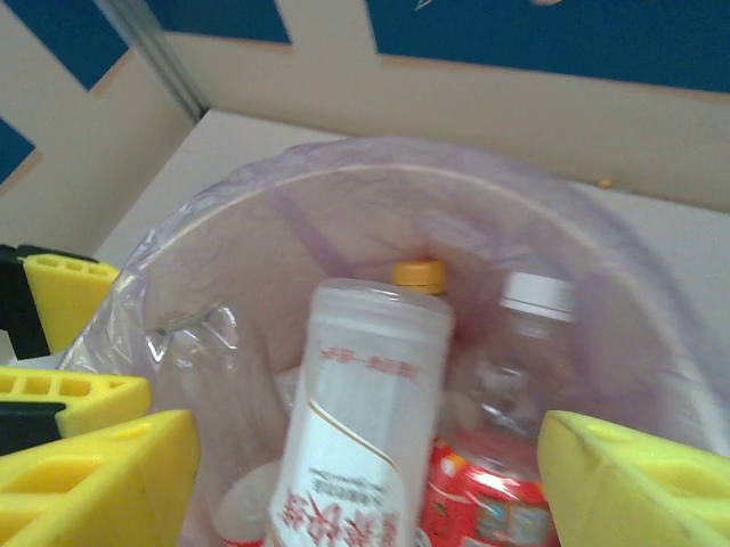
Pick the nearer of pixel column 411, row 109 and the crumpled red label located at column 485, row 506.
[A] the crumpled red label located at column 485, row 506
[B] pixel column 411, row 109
[A] the crumpled red label located at column 485, row 506
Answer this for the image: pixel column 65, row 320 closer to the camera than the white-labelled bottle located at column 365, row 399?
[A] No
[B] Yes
[A] No
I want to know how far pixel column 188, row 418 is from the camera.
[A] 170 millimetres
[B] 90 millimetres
[B] 90 millimetres
